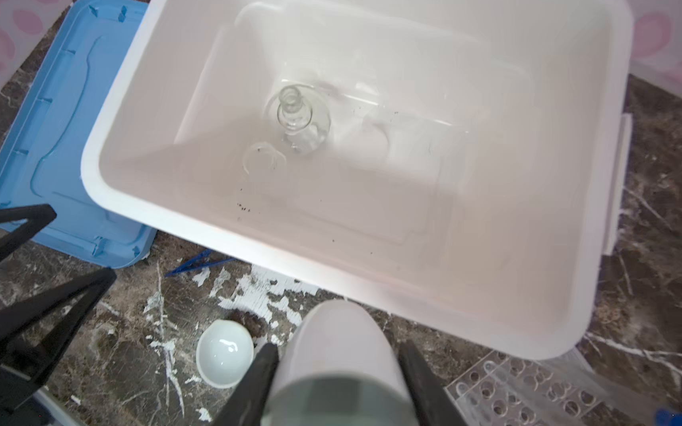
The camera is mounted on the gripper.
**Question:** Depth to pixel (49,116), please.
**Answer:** That's 0.366 metres.

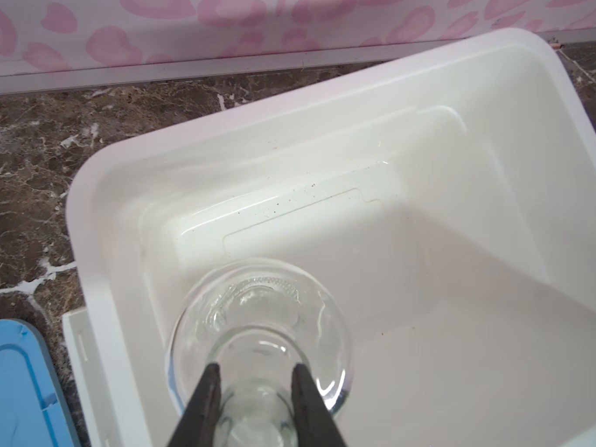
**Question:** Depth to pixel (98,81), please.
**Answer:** That's 0.304 metres.

